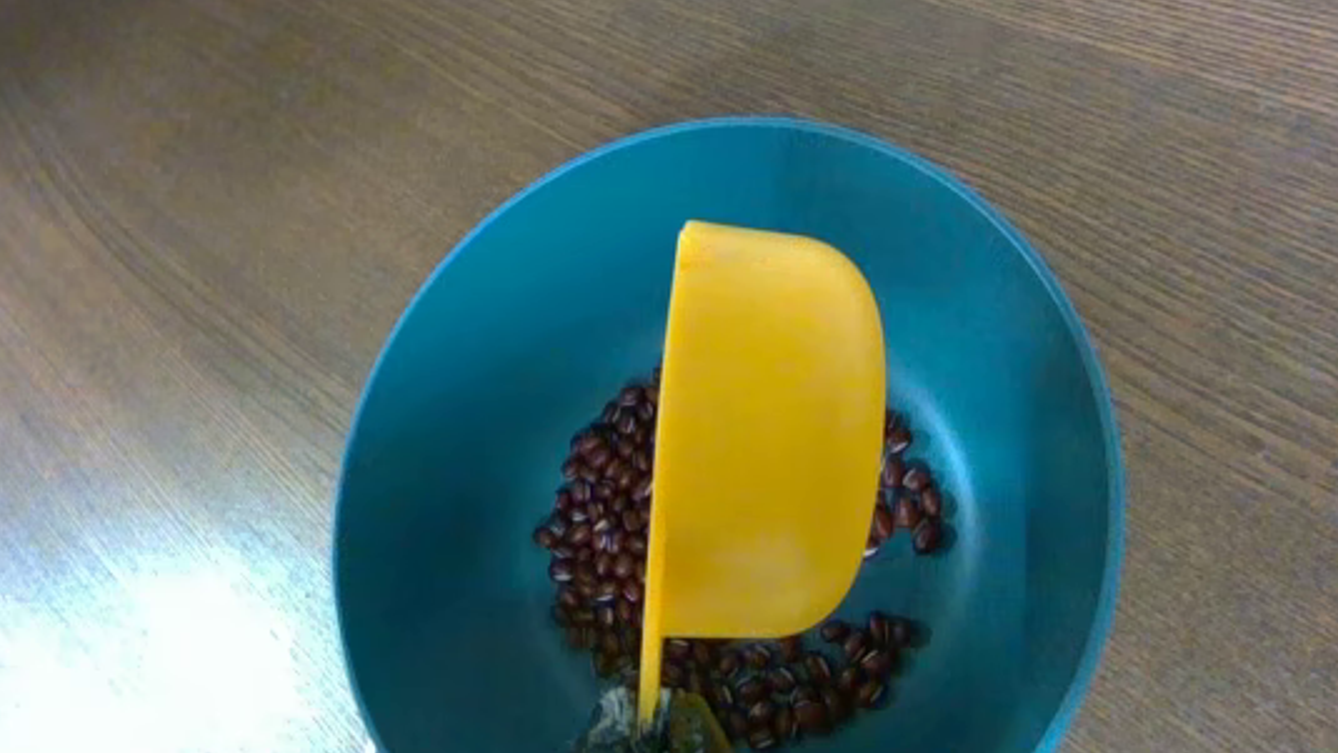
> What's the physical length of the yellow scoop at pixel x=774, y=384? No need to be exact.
roughly 0.05m
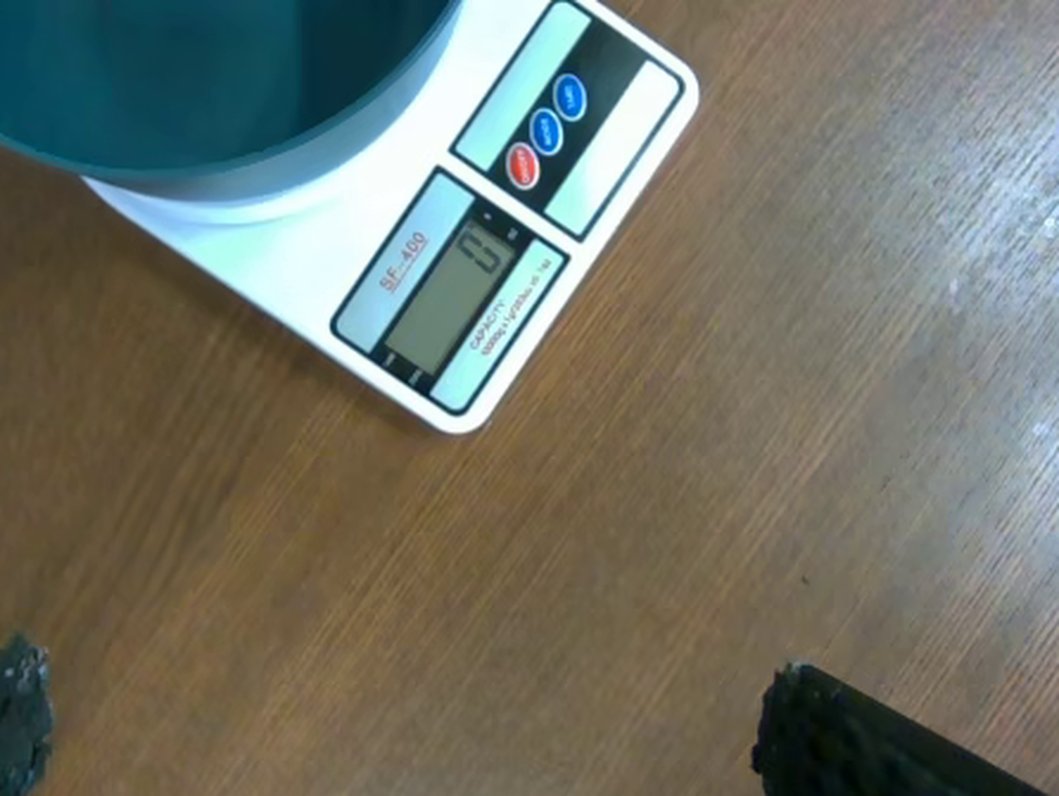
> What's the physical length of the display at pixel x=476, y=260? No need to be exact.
roughly 0.05m
